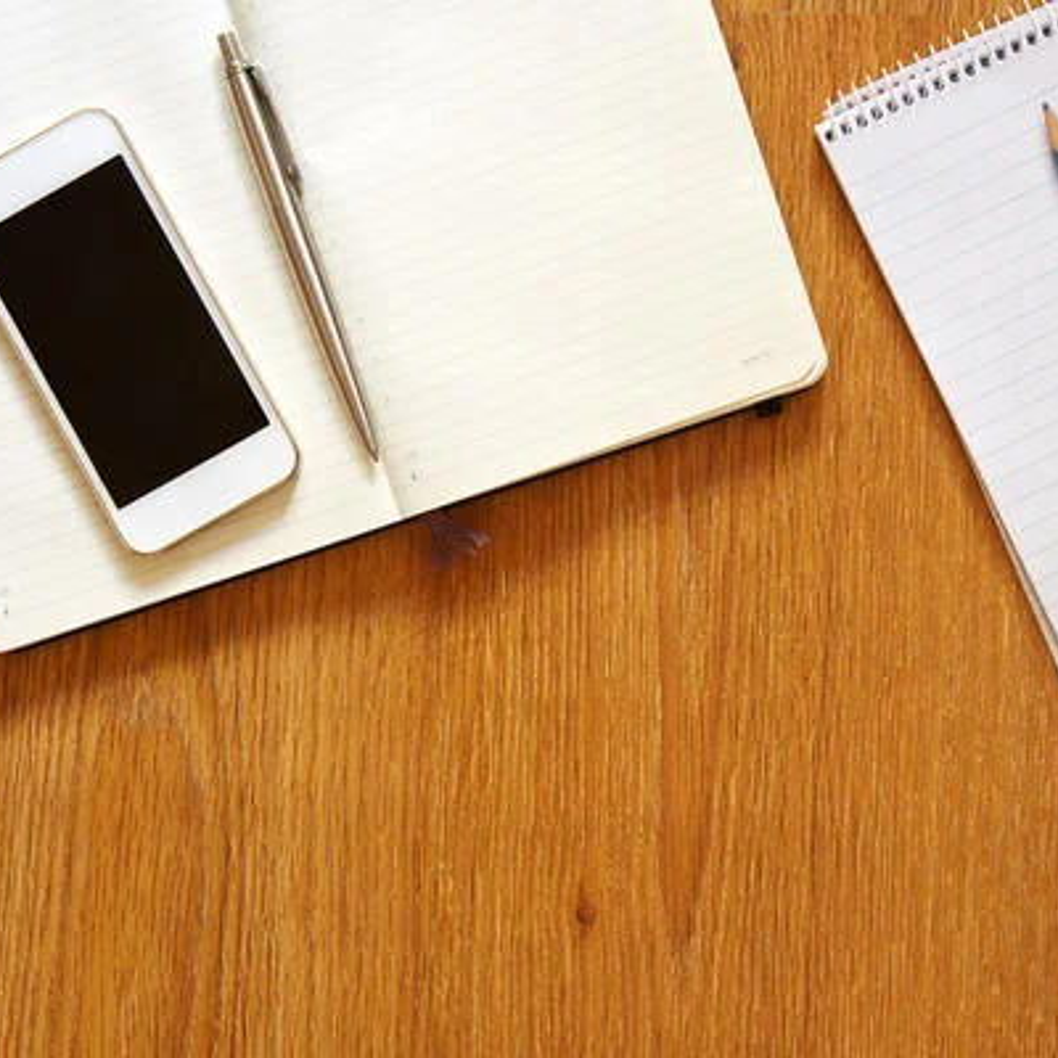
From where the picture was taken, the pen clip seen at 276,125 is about 24 in away.
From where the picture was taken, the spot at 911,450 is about 24 in away.
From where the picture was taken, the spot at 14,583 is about 24 in away.
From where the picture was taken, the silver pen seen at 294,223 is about 24 in away.
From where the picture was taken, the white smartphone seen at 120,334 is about 24 in away.
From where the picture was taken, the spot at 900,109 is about 24 in away.
